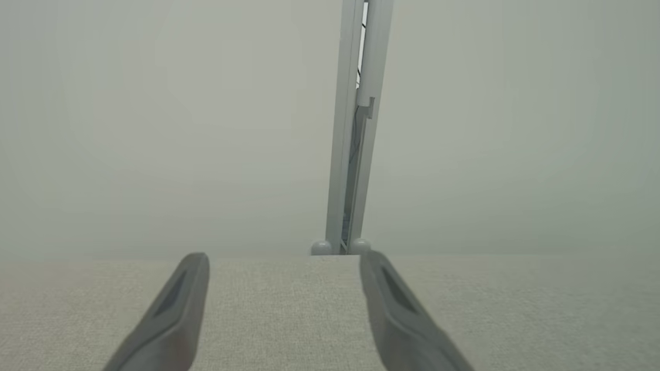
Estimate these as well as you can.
Operator: What's the distance from my viewpoint to the spot at (x=6, y=87), in centimetres?
Robot: 56.1 centimetres.
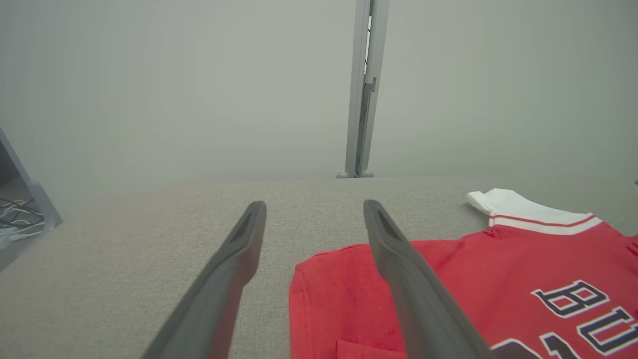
Operator: What's the distance from my viewpoint to the spot at (x=201, y=247), in centimetres?
Robot: 27.9 centimetres.
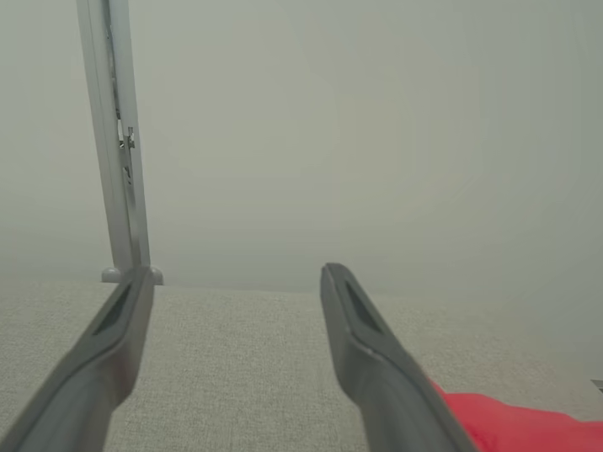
Operator: What's the distance from my viewpoint to the spot at (x=59, y=270), in centimetres?
Robot: 73.8 centimetres.
